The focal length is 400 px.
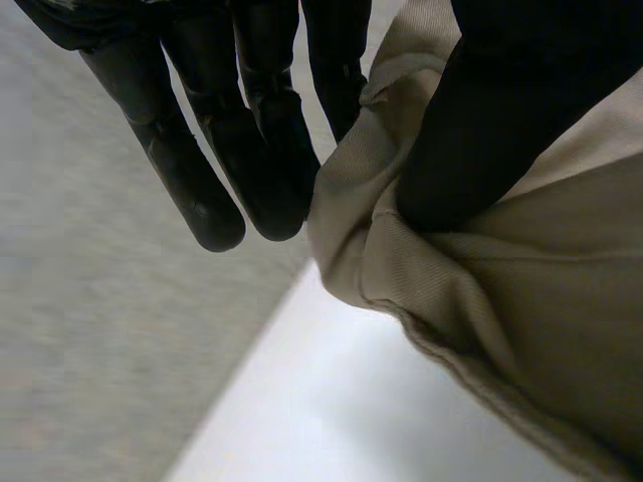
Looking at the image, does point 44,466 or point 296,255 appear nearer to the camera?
point 44,466

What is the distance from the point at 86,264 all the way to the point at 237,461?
27.4 centimetres

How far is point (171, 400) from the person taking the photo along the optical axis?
1.526ft

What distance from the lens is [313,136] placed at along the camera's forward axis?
602 millimetres

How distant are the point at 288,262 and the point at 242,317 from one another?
0.099 metres

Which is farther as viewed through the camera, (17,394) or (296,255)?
(296,255)

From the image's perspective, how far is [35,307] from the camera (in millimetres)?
418

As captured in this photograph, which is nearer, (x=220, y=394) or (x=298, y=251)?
(x=220, y=394)

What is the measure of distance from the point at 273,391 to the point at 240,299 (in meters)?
0.168

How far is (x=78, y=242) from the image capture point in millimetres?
443

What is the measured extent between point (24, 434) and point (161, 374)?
5.39 inches

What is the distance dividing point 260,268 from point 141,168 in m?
0.196

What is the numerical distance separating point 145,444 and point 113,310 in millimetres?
157

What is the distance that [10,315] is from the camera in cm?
40.7

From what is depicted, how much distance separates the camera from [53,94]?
1.477ft

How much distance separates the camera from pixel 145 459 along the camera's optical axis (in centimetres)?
44.4

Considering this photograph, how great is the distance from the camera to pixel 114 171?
0.469m

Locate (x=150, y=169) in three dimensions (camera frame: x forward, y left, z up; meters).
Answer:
(0.488, 0.214, 0.093)

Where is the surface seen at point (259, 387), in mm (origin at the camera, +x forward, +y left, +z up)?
(400, 64, -145)

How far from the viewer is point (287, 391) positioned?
36.3cm

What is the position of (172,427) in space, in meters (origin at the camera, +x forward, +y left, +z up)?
(0.461, 0.177, -0.216)
